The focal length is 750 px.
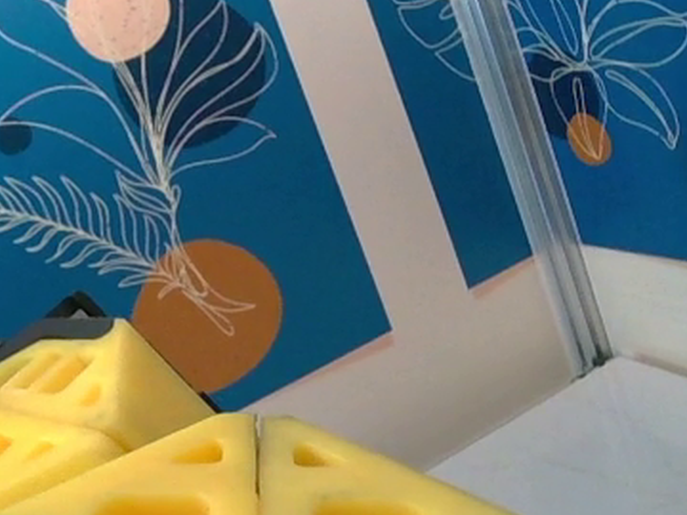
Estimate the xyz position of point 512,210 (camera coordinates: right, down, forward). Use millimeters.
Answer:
(199, -58, 924)

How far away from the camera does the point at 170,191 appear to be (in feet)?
2.455

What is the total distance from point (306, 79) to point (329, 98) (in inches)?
1.31

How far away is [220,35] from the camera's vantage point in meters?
0.751

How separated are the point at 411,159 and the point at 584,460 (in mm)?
352

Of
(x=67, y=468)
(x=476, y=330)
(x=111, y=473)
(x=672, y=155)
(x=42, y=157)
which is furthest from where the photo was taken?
(x=476, y=330)

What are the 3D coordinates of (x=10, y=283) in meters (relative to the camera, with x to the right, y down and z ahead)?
(-0.320, 0.026, 0.693)

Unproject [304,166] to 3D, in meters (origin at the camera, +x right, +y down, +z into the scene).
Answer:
(-0.043, -0.098, 0.806)

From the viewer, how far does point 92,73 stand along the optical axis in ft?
2.303

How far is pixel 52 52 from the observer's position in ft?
2.241

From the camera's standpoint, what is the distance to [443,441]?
0.919 meters

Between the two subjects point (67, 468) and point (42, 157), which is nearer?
point (67, 468)

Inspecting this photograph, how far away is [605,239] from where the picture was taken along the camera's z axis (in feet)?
2.909

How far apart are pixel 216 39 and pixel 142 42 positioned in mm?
78

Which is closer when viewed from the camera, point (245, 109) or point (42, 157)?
point (42, 157)

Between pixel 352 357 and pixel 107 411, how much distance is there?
75.6 centimetres

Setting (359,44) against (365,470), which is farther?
(359,44)

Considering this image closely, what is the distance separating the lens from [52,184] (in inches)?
27.48

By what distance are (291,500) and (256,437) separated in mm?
14

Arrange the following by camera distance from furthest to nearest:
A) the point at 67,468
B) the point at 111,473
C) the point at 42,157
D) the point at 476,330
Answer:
the point at 476,330
the point at 42,157
the point at 67,468
the point at 111,473

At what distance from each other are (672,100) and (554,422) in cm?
35.4

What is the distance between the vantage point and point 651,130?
0.757 metres

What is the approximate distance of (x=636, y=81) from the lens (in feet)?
2.438
